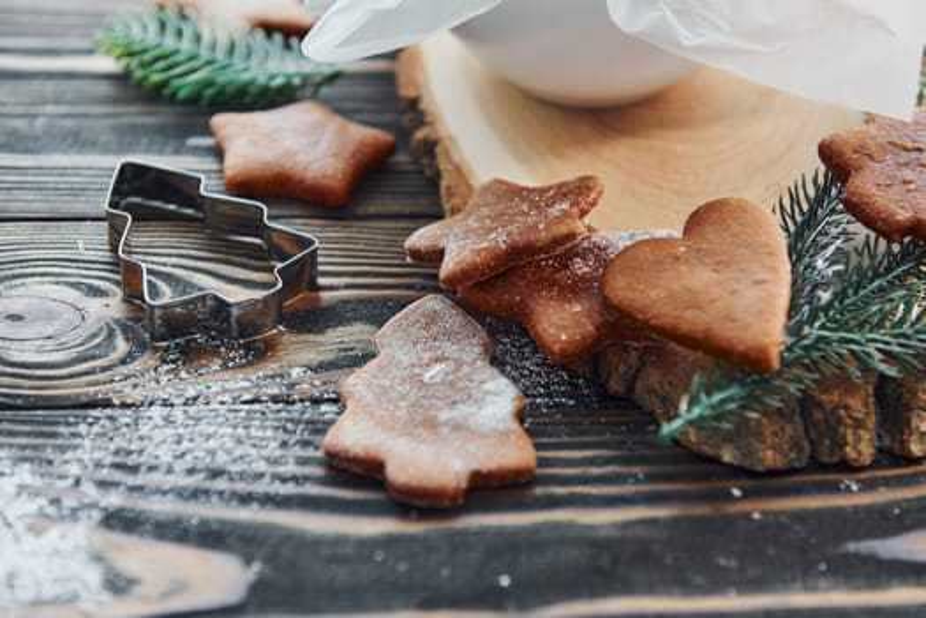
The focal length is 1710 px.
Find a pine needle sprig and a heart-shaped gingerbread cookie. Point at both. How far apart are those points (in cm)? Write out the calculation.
Pine needle sprig: at (210, 60), depth: about 67.8 cm
Heart-shaped gingerbread cookie: at (711, 285), depth: about 50.9 cm
Gap across the image: about 19.7 cm
Depth gap = 67.8 - 50.9 = 16.9 cm
Straight-line distance = sqrt(gap across the image^2 + depth gap^2) = sqrt(19.7^2 + 16.9^2) = 26.0 cm
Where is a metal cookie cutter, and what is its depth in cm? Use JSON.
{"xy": [221, 223], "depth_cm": 61.4}
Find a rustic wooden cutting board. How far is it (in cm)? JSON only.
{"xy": [612, 140], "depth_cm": 63.8}
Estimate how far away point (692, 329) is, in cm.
50.2
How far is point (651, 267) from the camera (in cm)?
52.3
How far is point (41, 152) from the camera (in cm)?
65.2
